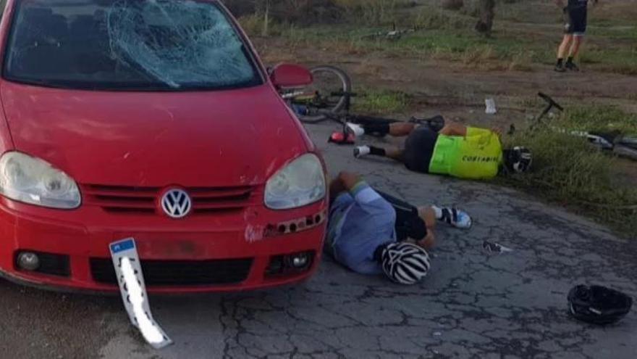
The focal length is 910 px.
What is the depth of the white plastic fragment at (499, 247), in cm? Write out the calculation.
Endpoints: (482, 245), (512, 251)
Real size ≈ 19.9 cm
Size in pixels = √((512 − 482)² + (251 − 245)²) = 31 px
Distance from the camera = focal length × real size / size in pixels = 910 × 19.9 / 31 = 584.2 cm
